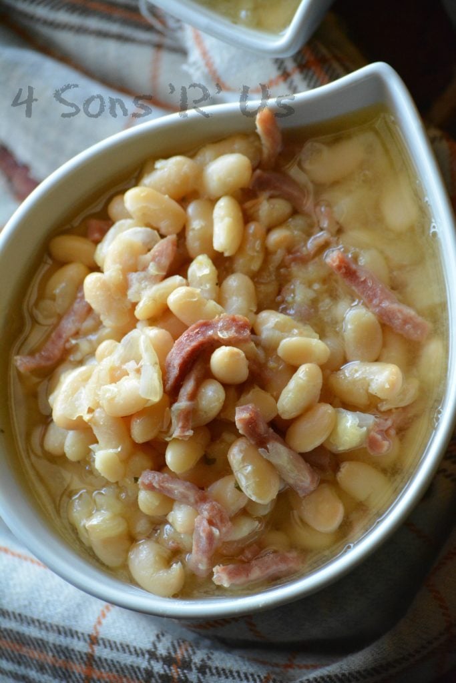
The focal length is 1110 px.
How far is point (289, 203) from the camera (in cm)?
26.0
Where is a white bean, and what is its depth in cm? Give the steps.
Location: (366, 381)
Edge pixels: (330, 385), (402, 379)
Size in pixels = √((402 − 330)² + (385 − 379)²) = 72 px
Real size ≈ 1.6 cm
Depth = focal length × real size ÷ size in pixels = 1110 × 1.6 ÷ 72 = 24.7 cm
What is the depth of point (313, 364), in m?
0.236
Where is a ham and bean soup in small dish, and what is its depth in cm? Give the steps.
Location: (236, 357)
Edge pixels: (110, 569), (387, 115)
Size in pixels = √((387 − 110)² + (569 − 115)²) = 532 px
Real size ≈ 11.8 cm
Depth = focal length × real size ÷ size in pixels = 1110 × 11.8 ÷ 532 = 24.6 cm
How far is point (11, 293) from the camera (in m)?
0.262
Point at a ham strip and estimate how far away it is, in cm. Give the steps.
Location: (378, 296)
Edge pixels: (328, 253), (423, 339)
Size in pixels = √((423 − 328)² + (339 − 253)²) = 128 px
Real size ≈ 2.9 cm
Depth = focal length × real size ÷ size in pixels = 1110 × 2.9 ÷ 128 = 25.1 cm
